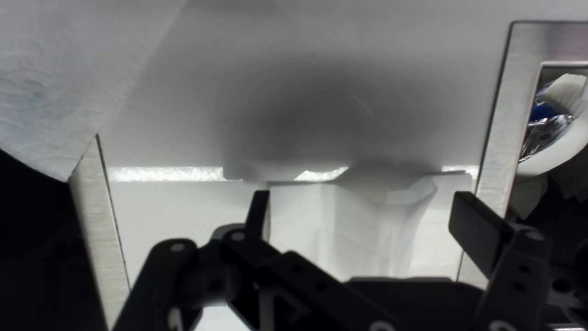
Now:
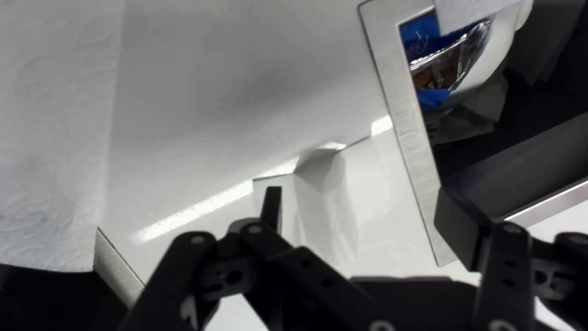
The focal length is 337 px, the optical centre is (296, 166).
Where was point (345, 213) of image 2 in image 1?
[376, 246]
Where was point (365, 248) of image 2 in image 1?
hidden
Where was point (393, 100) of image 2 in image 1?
[494, 146]
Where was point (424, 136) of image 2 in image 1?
[505, 199]
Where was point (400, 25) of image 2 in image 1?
[544, 67]
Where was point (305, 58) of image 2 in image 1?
[427, 52]
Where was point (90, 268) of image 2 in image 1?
[64, 178]
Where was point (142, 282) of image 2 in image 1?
[115, 221]
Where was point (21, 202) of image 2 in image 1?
[22, 62]
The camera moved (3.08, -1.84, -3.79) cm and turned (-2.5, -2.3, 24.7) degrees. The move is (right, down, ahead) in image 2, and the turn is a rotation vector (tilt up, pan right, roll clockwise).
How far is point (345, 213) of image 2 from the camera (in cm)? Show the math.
Match in image 1: (376, 246)
Lens distortion: small
With the camera's turn undone = (376, 246) rotated by (2.5, 2.3, -24.7) degrees = (413, 188)
Disparity in x = 413 - 345 = 68 px
Pixels from centre = 413 - 296 = 117 px
Depth = (focal length · move right - pixels from centre · move ahead) / disparity = (337 · 3.08 - 117 · (-3.79)) / 68 = (1037.96 - (-443.43)) / 68 = 1481.39 / 68 = 21.8 cm
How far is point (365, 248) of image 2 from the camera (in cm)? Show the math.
Match in image 1: hidden, so can't triangulate
Estimated depth ≈ 23.2 cm
